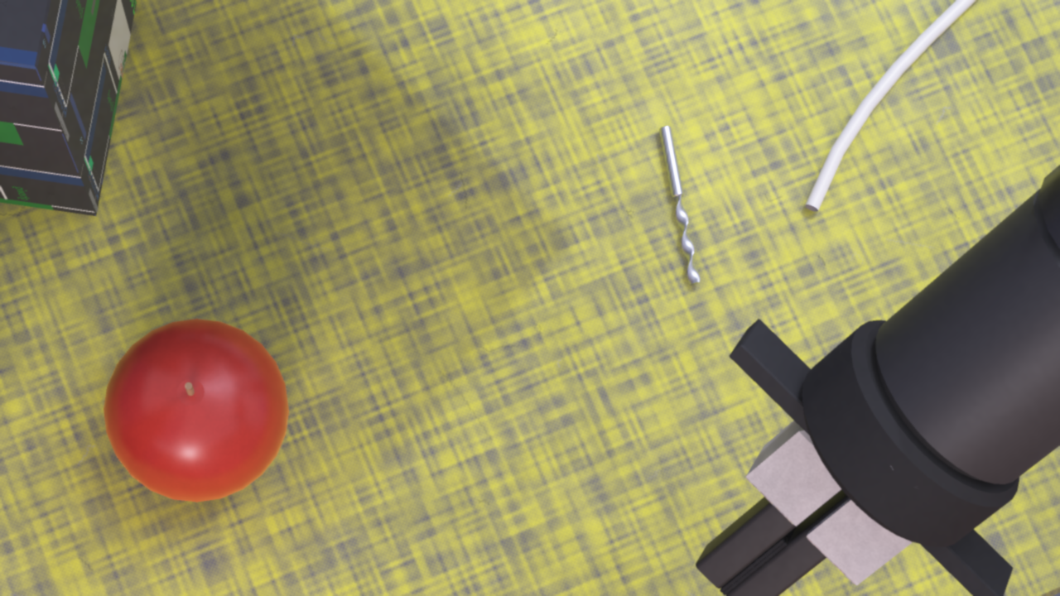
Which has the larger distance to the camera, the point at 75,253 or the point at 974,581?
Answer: point at 75,253
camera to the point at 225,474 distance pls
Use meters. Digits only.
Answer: 0.774
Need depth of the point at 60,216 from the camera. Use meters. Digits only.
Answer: 0.840
